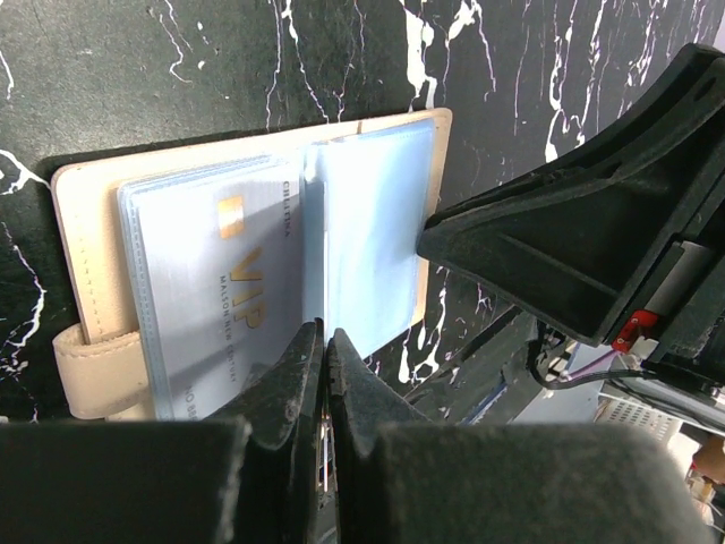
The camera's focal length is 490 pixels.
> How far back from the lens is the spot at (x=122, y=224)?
Roughly 11.3 centimeters.
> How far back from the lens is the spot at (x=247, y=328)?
Roughly 15.3 centimeters.
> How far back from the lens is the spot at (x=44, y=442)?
Roughly 3.2 centimeters.
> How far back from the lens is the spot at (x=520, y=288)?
Roughly 20.2 centimeters.
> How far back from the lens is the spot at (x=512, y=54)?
Roughly 24.4 centimeters.
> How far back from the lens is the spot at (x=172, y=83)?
Roughly 12.3 centimeters.
